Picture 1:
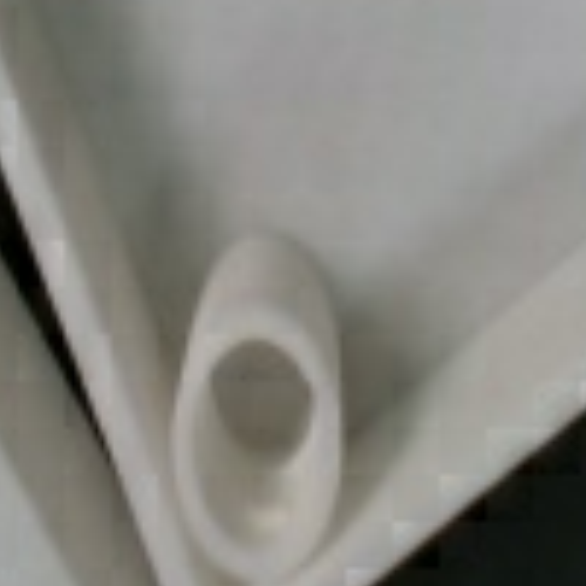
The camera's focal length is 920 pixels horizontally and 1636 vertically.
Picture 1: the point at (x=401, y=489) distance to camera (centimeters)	17.9
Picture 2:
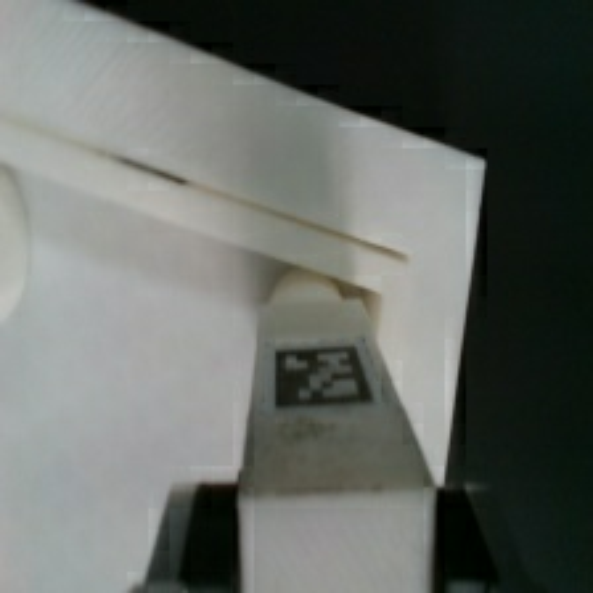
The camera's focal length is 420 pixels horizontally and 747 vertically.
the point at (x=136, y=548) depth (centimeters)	15.9
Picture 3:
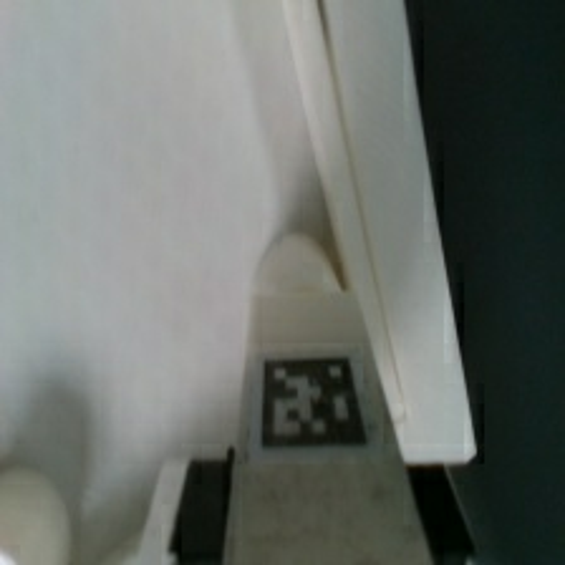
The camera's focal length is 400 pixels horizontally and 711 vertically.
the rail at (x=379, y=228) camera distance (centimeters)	12.0
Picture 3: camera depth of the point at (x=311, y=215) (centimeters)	14.4
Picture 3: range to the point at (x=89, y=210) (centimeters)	13.5
